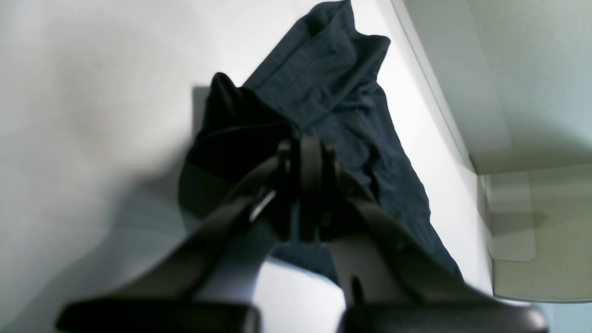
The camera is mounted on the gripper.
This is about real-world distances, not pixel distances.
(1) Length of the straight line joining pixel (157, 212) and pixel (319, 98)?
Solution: 7.9 inches
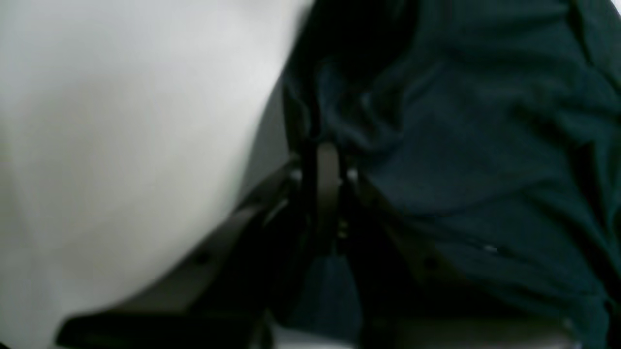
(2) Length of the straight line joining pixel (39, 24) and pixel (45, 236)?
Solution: 3.6 inches
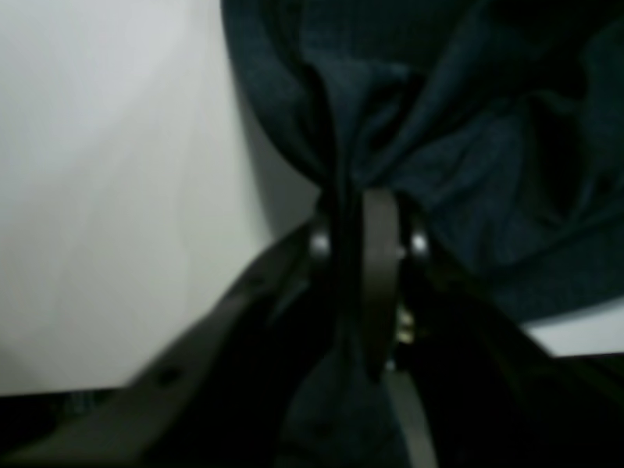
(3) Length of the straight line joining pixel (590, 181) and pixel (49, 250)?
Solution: 7.7 inches
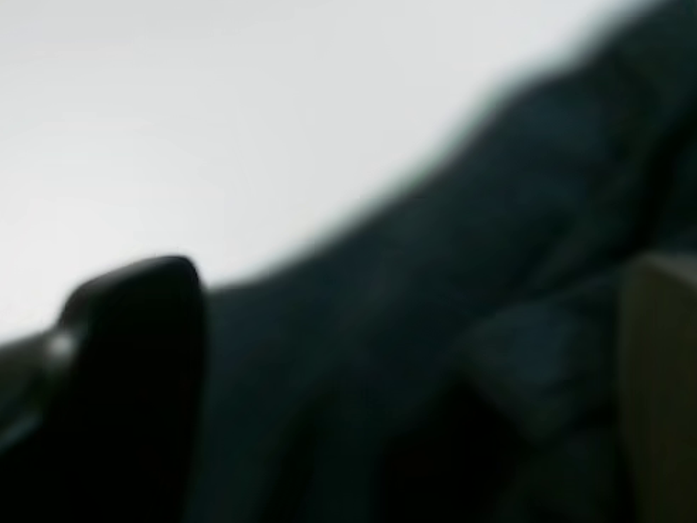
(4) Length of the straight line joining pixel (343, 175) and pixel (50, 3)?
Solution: 3.8 inches
